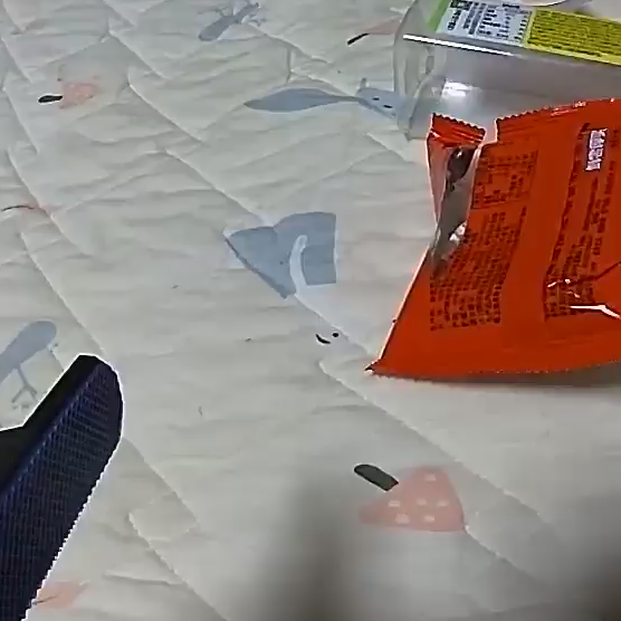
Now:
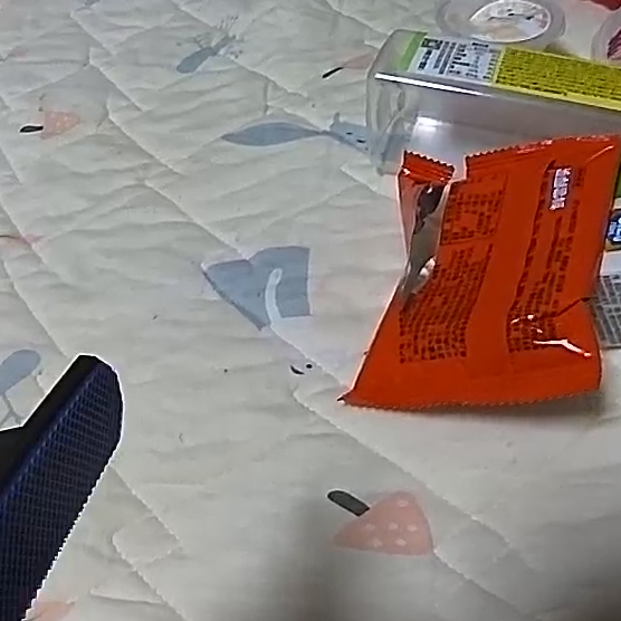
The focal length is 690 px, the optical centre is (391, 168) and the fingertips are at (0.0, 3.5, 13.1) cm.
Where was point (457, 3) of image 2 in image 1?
out of view
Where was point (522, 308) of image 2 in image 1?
[558, 273]
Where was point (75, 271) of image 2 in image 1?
[94, 242]
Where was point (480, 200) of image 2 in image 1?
[512, 163]
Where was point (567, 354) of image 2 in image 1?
[606, 320]
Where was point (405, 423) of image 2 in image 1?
[436, 394]
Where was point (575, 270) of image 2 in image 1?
[613, 233]
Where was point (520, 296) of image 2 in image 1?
[556, 260]
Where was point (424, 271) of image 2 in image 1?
[455, 237]
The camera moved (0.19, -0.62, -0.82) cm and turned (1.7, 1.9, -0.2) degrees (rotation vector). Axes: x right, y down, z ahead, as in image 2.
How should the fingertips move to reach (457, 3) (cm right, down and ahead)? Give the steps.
Match in image 1: out of view, so can't triangulate
Depth ≈ 36.5 cm
Right of the camera ≈ 3.5 cm
Down from the camera ≈ -8.9 cm
From the fingertips = (right, down, depth) − fingertips = (3.5, -8.9, 36.5) − (0.0, 3.5, 13.1) = (3.5, -12.4, 23.4) cm
Would the fingertips close on that exact spot? no
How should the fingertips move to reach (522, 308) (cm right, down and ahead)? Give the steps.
Match in image 1: (558, 273)
Lens distortion: too large to triangulate
Depth ≈ 19.8 cm
Right of the camera = (x − centre x) × depth / focal length = (522 − 391) × 19.8 / 690 = 3.8 cm
Down from the camera = (y − centre y) × depth / focal length = (308 − 168) × 19.8 / 690 = 4.0 cm
From the fingertips = (right, down, depth) − fingertips = (3.8, 4.0, 19.8) − (0.0, 3.5, 13.1) = (3.8, 0.5, 6.7) cm
Would the fingertips close on that exact spot? no
